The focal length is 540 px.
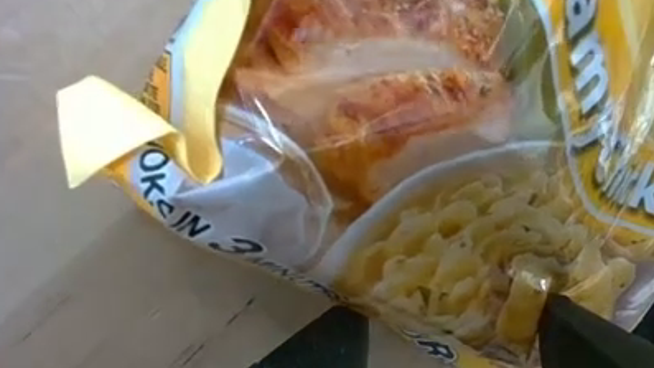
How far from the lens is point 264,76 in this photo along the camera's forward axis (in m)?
0.07

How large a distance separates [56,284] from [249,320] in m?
0.03

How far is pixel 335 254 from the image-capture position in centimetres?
7.5

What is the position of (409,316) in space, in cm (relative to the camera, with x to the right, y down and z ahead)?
(1.3, 2.1, 8.5)

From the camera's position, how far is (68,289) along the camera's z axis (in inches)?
3.21

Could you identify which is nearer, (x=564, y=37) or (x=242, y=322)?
(x=564, y=37)

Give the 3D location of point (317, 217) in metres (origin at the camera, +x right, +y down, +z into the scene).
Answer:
(-0.001, 0.004, 0.071)

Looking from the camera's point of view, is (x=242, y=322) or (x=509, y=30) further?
(x=242, y=322)

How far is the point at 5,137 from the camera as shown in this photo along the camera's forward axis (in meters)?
0.08

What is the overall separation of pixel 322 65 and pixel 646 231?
0.237 feet

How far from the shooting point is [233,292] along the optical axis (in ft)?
0.31

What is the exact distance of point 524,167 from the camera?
3.01 inches

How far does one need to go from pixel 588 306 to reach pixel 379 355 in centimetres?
4.4

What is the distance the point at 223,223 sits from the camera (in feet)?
0.23

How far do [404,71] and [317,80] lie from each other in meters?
0.01

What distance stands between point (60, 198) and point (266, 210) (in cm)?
3.1

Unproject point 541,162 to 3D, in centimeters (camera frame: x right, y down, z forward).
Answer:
(3.2, -0.3, 7.7)

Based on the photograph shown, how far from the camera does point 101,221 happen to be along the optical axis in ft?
0.27

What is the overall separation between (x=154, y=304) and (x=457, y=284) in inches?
1.89

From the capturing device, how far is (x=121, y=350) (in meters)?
0.09
